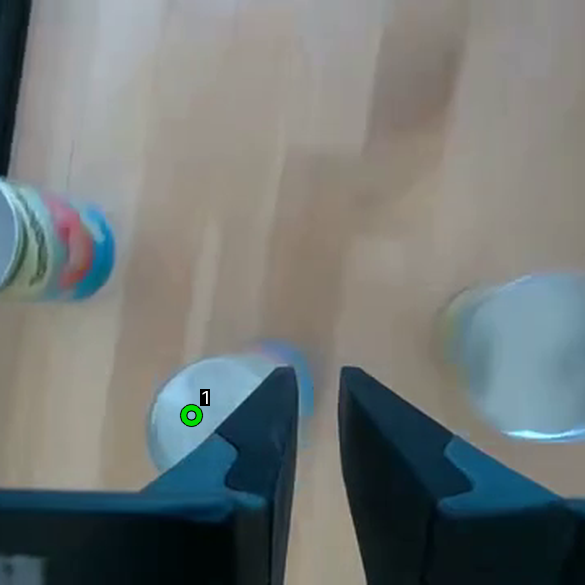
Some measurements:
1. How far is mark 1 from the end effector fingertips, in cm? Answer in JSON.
{"result_cm": 14.0}
